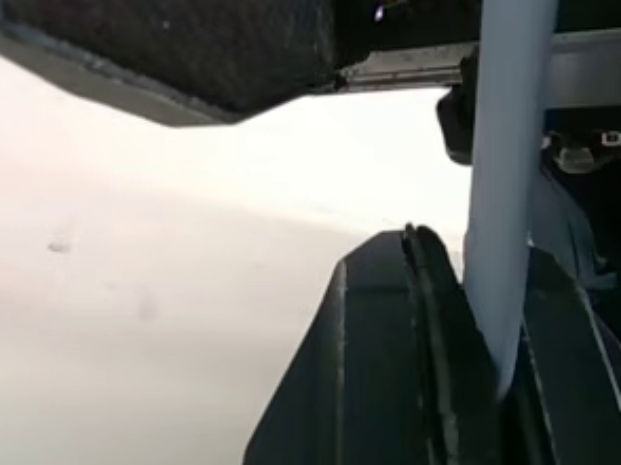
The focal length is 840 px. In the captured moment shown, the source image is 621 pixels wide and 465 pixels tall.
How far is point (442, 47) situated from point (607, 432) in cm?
7.2

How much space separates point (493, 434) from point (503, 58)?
2.8cm

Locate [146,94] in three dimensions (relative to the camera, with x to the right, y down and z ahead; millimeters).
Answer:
(-13, -11, 68)

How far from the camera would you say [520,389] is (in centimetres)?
6.5

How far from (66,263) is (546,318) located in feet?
1.152

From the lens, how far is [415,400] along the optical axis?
0.205ft

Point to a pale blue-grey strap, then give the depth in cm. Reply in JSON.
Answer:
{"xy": [520, 11], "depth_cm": 6.0}

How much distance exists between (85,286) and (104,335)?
3.6 centimetres

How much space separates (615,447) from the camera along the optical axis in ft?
0.198

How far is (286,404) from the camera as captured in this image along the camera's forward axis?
0.067 m

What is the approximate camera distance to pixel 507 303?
66 mm

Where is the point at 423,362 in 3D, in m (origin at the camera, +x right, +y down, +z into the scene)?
(0.009, 0.010, 0.066)

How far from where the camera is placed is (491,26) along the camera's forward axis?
61 millimetres

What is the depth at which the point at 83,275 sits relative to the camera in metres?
0.390

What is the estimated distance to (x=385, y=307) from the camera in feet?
0.233
